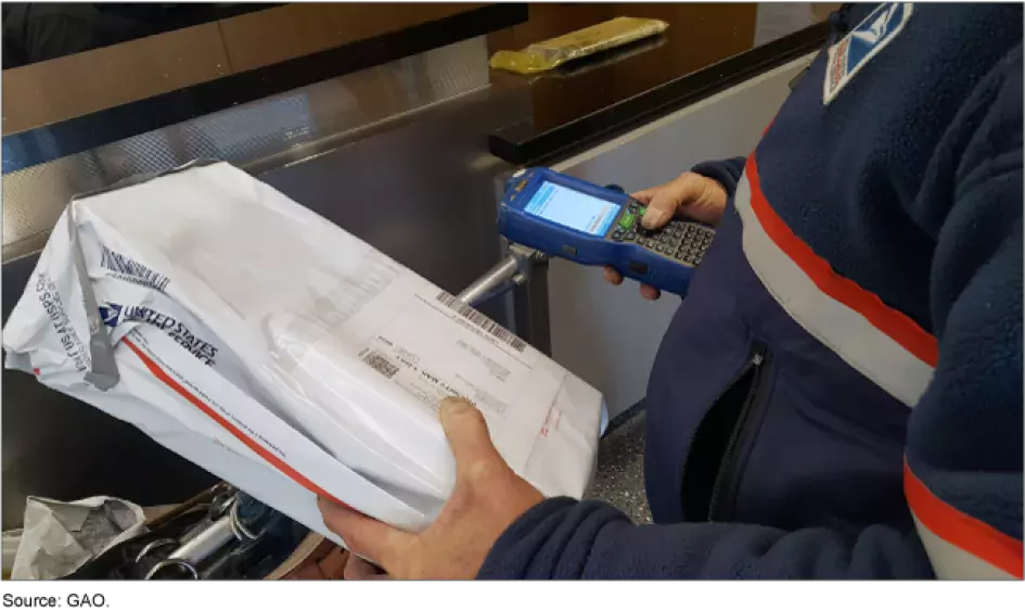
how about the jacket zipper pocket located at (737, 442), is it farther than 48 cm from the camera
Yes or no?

Yes

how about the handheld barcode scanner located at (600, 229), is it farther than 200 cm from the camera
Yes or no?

No

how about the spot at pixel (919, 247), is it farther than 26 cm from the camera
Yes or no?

Yes

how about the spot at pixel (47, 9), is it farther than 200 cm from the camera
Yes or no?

No

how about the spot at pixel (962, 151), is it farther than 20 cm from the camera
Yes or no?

Yes

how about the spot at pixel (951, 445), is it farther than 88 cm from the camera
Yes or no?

No

